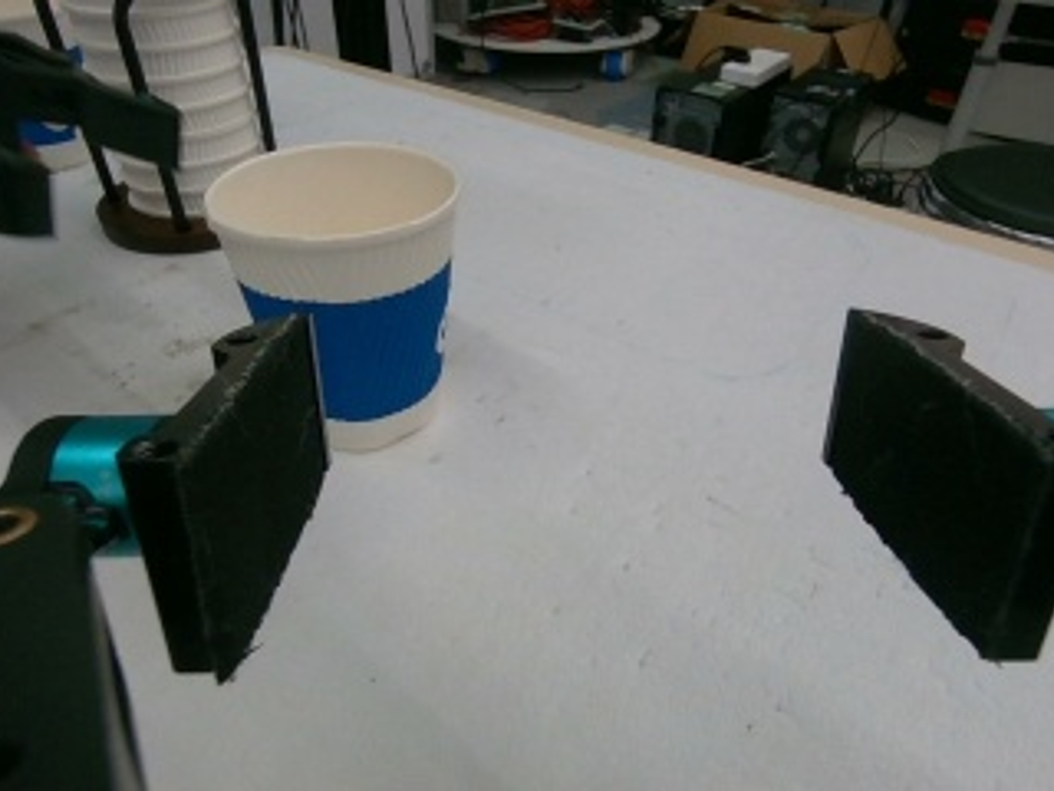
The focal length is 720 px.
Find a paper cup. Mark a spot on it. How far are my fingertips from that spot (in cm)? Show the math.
Where the fingertips would meet: at (576, 449), depth ≈ 11.2 cm
Paper cup: at (327, 215), depth ≈ 26.1 cm
Forward = object depth − fingertip depth = 26.1 − 11.2 = 14.9 cm
Right of the fingertips ≈ -7.9 cm
Down from the fingertips ≈ -7.4 cm
Total distance = √(forward² + right² + down²) = √(14.9² + (-7.9)² + (-7.4)²) = 18.4 cm
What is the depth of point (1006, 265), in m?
0.382
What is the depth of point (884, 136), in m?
2.342
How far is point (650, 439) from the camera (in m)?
0.272
